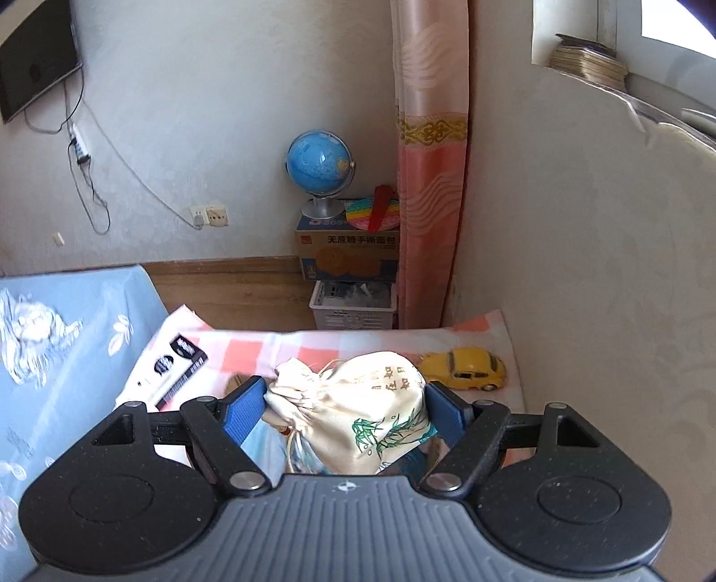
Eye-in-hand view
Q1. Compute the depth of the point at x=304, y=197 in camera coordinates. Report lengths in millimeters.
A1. 1190 millimeters.

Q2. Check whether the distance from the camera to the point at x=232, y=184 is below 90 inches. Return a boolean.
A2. True

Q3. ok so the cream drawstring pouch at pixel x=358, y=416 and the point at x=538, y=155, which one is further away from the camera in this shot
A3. The point at x=538, y=155.

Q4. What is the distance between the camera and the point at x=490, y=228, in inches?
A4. 21.8 inches.

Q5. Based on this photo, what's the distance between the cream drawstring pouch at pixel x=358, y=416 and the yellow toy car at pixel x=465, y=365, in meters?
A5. 0.291 meters.

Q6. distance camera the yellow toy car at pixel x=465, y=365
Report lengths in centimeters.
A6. 38.2 centimeters.

